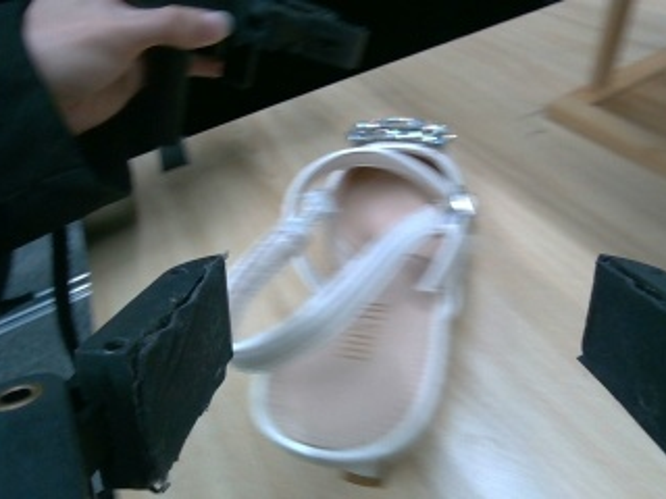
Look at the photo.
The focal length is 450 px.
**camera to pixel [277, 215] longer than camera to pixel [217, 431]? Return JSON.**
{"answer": true}

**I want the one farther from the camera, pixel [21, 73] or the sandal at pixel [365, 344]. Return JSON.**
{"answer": "pixel [21, 73]"}

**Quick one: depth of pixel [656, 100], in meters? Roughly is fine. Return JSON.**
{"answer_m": 0.29}

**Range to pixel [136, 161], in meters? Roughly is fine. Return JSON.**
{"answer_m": 0.35}

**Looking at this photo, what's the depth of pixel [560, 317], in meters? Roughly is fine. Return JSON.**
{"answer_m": 0.20}

